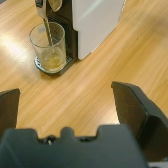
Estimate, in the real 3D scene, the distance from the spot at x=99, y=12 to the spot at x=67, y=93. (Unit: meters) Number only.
0.190

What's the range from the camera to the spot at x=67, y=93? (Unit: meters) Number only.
0.332

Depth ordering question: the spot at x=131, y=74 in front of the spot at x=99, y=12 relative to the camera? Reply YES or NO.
NO

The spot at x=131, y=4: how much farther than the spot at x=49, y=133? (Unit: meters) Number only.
0.238

